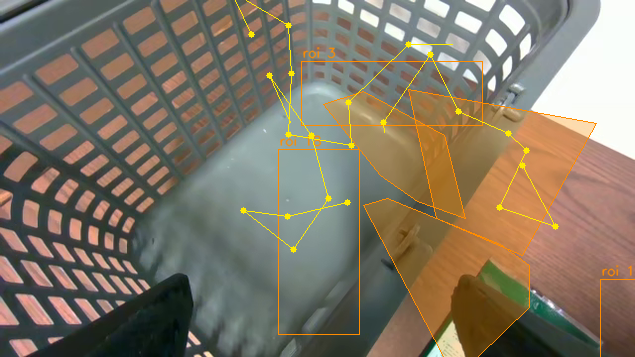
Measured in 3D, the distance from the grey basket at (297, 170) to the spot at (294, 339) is 0.211 metres.
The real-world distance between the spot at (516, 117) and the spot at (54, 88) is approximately 0.315 metres.
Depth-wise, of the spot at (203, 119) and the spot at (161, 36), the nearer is the spot at (161, 36).
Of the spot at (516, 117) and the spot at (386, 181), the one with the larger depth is the spot at (386, 181).
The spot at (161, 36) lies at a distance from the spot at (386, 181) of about 0.311 metres.
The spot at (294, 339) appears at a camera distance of 0.351 metres.
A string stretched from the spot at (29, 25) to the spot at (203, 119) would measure 0.192 metres.
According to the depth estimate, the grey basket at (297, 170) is 0.447 metres from the camera.
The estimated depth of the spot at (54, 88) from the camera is 0.242 metres.
